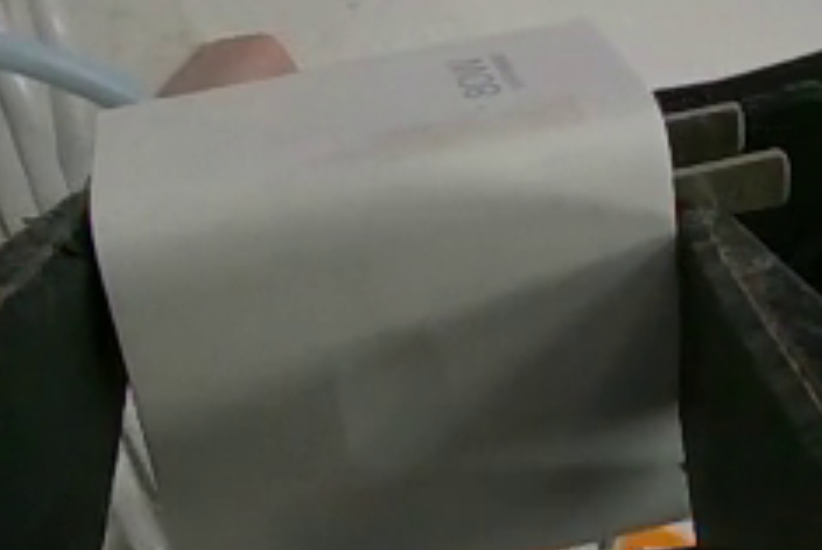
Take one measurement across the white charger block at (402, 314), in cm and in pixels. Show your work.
Physical size ≈ 5.3 cm
Opposite edges: (130, 379), (672, 251)
Size in the image = √((672 − 130)² + (379 − 251)²) = 557 px
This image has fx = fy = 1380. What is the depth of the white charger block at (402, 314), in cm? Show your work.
Distance = focal length × physical size ÷ size in the image = 1380 × 5.3 ÷ 557 = 13.1 cm
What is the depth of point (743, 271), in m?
0.120
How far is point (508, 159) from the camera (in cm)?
13.0
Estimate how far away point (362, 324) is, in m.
0.131
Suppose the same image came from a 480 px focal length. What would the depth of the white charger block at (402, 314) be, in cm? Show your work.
Distance = focal length × physical size ÷ size in the image = 480 × 5.3 ÷ 557 = 4.6 cm
